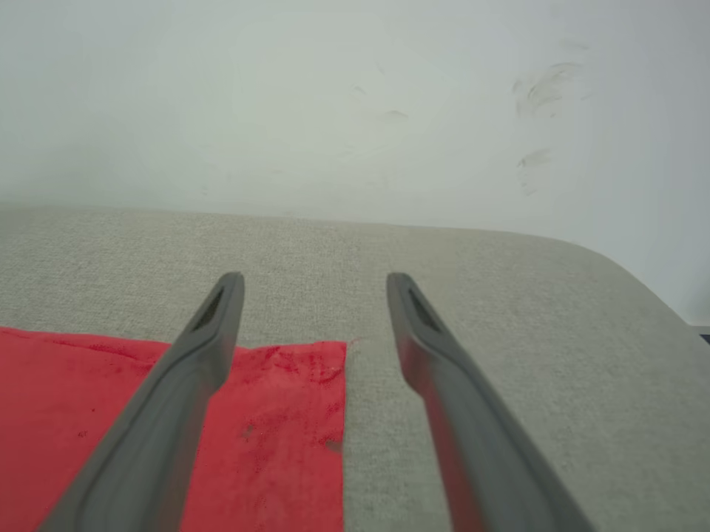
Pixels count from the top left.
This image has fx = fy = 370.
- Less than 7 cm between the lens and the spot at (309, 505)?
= No.
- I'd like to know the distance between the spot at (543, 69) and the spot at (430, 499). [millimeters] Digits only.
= 510
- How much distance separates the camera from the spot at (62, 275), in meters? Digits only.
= 0.234
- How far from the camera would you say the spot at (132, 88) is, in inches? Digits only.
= 17.2
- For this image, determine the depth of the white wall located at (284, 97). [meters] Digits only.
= 0.462
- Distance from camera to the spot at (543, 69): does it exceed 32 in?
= No.
